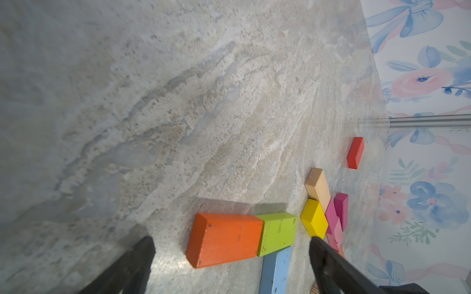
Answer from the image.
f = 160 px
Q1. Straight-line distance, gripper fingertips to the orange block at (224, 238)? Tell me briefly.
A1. Distance from the claw tips to the orange block at (224, 238) is estimated at 20 millimeters.

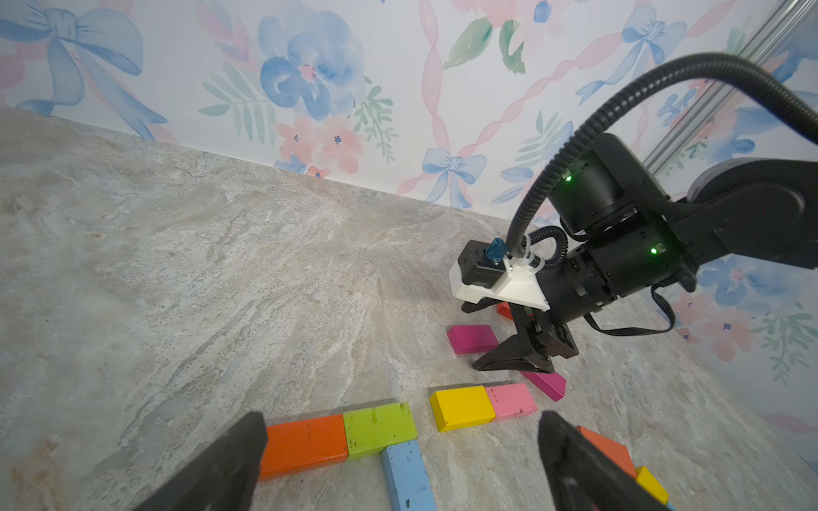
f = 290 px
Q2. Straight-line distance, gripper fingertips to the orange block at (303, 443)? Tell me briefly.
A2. Distance from the claw tips to the orange block at (303, 443) is estimated at 147 millimeters.

